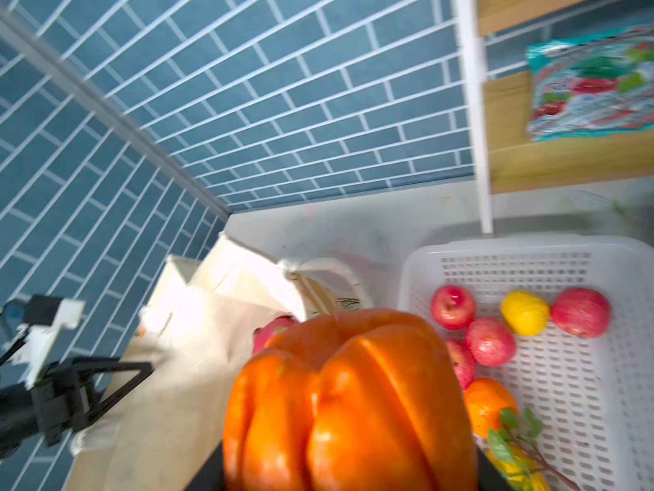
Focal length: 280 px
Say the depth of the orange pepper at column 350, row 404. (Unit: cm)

~5.8 centimeters

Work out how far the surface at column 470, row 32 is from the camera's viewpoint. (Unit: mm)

~207 millimeters

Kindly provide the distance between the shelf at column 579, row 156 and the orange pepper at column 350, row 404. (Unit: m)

~0.386 meters

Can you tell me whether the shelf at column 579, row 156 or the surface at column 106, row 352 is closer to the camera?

The shelf at column 579, row 156

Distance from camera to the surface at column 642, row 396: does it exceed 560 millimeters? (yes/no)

No

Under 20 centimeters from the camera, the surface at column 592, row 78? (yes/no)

No

